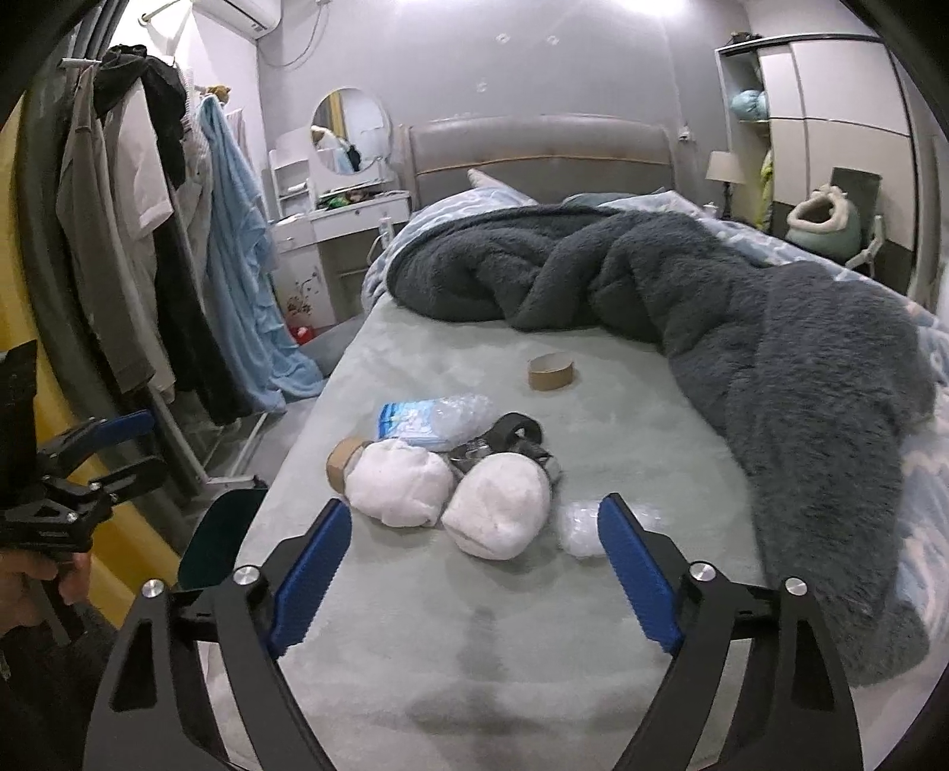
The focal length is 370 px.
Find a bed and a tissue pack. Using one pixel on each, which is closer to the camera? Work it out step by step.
Bed: pixel (475, 653), depth ≈ 15.5 cm
Tissue pack: pixel (410, 421), depth ≈ 31.8 cm
Comparison: 15.5 < 31.8
Closer: bed
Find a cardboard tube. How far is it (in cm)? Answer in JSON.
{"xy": [343, 463], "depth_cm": 24.0}
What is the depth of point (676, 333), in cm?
33.9
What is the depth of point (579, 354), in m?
0.431
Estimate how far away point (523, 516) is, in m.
0.184
